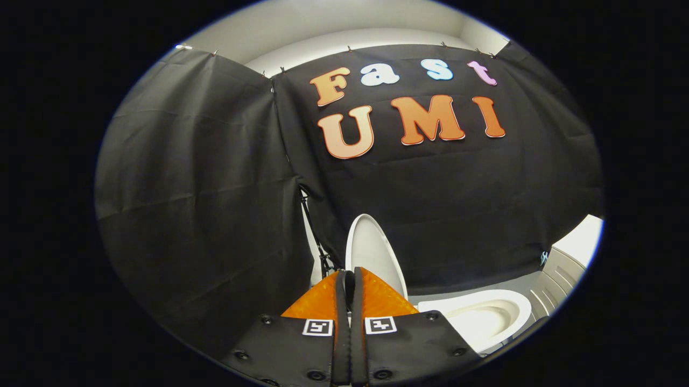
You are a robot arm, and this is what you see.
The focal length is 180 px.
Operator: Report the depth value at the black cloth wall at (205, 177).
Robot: 58.2 cm
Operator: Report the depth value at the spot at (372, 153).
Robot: 97.7 cm
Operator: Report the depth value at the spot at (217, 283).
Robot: 54.8 cm
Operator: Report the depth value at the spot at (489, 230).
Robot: 84.7 cm
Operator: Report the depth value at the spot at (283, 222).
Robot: 101.3 cm
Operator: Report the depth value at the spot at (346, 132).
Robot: 98.1 cm
